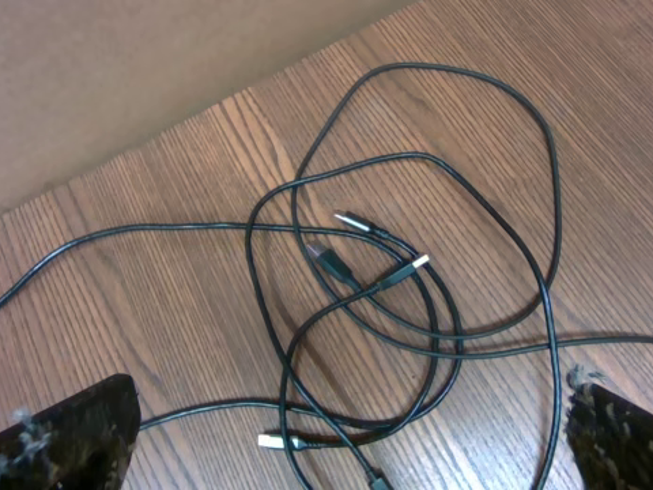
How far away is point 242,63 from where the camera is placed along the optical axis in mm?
383

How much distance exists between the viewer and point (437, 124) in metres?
0.364

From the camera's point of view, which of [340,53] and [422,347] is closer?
[422,347]

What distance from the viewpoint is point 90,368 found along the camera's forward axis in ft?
1.117

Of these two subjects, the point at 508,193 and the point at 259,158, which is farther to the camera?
the point at 259,158

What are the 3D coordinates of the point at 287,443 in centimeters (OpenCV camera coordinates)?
(-2.6, 13.3, 29.8)

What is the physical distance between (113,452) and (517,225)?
1.019 ft

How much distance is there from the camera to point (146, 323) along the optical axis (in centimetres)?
34.5

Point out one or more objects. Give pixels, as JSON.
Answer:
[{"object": "cables", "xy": [391, 276]}]

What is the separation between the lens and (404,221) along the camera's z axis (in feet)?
1.124

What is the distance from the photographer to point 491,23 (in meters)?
0.389

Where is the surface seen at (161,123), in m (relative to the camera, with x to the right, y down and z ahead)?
(-0.143, -0.106, 0.395)

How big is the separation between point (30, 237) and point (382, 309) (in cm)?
29.6

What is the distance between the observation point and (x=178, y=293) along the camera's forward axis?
349 millimetres

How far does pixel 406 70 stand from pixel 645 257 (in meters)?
0.245

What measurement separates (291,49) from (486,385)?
0.320m

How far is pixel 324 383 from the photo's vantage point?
31.3 centimetres

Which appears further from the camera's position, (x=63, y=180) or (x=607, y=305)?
(x=63, y=180)
